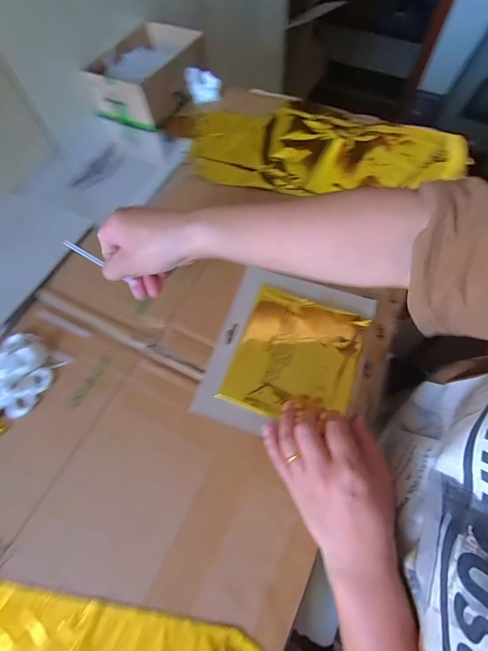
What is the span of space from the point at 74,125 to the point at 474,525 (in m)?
0.736

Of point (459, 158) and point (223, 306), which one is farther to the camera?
point (459, 158)

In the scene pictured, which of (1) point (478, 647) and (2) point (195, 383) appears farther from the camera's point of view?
(2) point (195, 383)

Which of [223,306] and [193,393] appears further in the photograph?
[223,306]

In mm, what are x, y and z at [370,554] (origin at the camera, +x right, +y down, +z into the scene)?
(100, 181, 242)

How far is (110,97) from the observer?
51.0cm

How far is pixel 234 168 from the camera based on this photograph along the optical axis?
1.560 ft

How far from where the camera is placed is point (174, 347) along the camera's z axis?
35.7 centimetres

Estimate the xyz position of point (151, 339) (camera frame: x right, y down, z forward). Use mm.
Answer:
(-110, 17, 362)

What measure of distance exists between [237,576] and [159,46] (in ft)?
2.641

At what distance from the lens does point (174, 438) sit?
0.313 metres

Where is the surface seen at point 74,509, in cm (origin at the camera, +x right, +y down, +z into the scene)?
(-15.6, 17.0, 28.2)

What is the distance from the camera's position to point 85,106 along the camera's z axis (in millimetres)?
548

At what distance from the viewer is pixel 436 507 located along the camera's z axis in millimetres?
216

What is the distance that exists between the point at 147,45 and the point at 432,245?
2.212ft

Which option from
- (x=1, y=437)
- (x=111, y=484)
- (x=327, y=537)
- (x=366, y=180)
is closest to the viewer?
(x=327, y=537)

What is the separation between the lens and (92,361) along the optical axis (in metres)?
0.354

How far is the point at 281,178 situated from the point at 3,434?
47.4cm

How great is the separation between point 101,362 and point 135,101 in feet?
1.415

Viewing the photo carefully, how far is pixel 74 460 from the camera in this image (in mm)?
307

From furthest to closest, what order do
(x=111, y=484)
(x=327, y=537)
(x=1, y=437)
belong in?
(x=1, y=437) > (x=111, y=484) > (x=327, y=537)

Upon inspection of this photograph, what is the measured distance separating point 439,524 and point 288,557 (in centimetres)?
13.3

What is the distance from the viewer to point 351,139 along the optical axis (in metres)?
0.498
